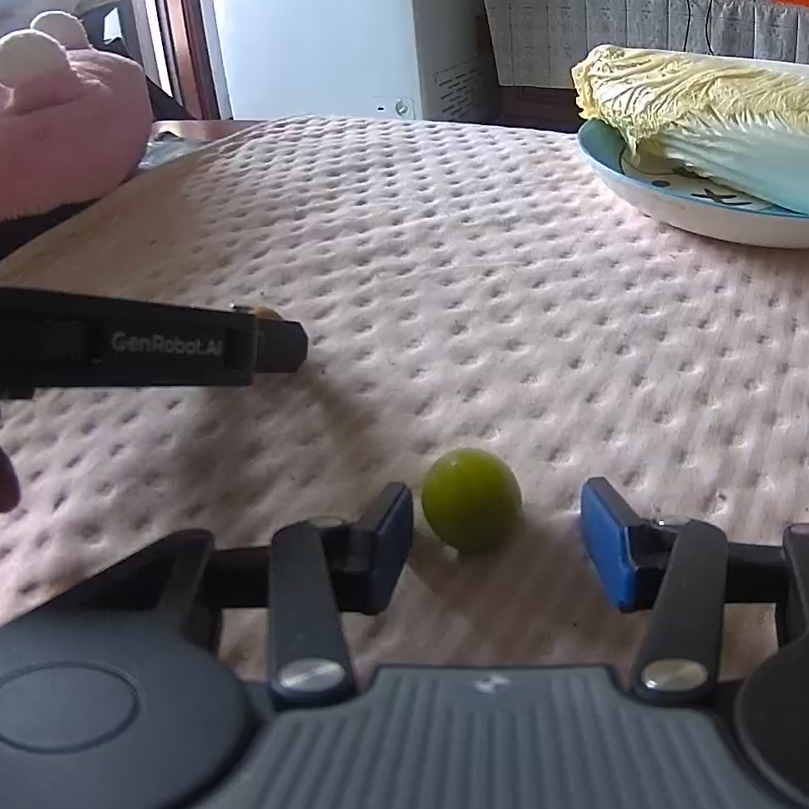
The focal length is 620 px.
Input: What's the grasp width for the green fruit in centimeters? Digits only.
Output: 2.7
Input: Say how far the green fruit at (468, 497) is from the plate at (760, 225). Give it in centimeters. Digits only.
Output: 19.1
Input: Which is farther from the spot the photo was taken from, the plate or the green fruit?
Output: plate
